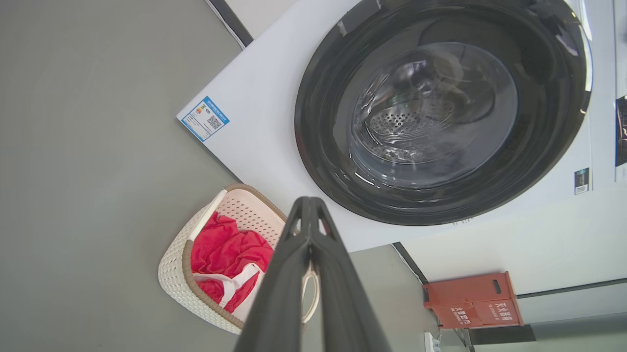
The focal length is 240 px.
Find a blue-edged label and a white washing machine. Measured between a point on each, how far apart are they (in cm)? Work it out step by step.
Blue-edged label: pixel (205, 119), depth ≈ 52.6 cm
White washing machine: pixel (397, 106), depth ≈ 46.2 cm
Offset across the image ≈ 40.3 cm
Depth offset = 52.6 − 46.2 = 6.4 cm
Straight-line distance = √(offset across the image² + depth offset²) = √(40.3² + 6.4²) = 40.8 cm
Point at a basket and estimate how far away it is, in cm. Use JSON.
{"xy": [240, 203], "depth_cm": 49.5}
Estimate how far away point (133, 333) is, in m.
0.370
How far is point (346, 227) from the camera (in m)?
0.655
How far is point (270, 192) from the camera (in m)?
0.631
